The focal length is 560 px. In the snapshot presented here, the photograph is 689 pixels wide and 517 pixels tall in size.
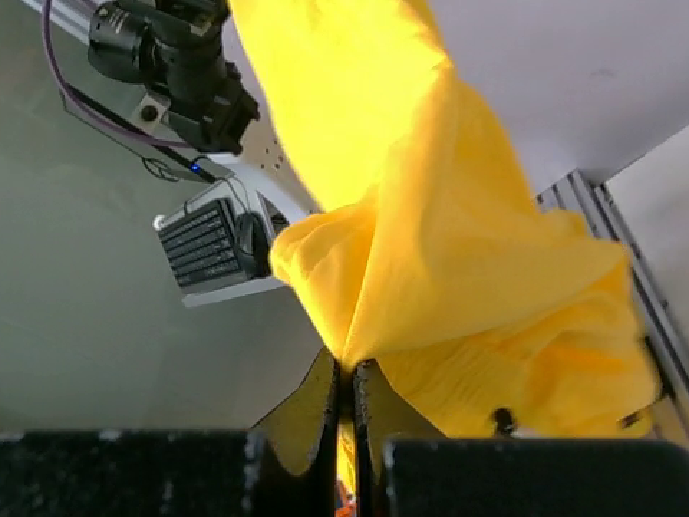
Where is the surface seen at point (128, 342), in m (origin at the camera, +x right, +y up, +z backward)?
(-0.549, -0.216, -1.433)

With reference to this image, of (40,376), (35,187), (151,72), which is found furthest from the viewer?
(40,376)

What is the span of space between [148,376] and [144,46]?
121.0 cm

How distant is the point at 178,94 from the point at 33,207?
2.519 ft

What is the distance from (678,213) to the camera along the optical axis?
29.02 inches

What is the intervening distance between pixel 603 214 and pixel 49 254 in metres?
1.086

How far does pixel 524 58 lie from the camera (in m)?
0.804

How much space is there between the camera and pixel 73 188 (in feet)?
3.655

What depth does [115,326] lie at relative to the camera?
1386mm

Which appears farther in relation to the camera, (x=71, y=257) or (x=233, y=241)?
(x=71, y=257)

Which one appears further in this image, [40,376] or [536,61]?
[40,376]

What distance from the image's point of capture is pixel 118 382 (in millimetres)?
1542

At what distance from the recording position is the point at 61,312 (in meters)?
1.340

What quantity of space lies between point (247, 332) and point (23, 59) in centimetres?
78.7

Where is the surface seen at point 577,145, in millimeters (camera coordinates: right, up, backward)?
(370, 178, -908)

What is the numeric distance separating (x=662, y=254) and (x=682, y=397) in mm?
192

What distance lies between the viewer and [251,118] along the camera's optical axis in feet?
1.998

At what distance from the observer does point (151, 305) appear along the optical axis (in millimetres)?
1347

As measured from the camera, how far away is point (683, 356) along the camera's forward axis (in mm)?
640

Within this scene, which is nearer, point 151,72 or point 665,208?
point 151,72

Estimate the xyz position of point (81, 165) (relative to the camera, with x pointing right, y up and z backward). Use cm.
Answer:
(-50.3, 17.3, -108.0)

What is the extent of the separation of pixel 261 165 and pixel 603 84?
0.536 m

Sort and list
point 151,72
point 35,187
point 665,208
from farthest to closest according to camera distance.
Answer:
1. point 35,187
2. point 665,208
3. point 151,72
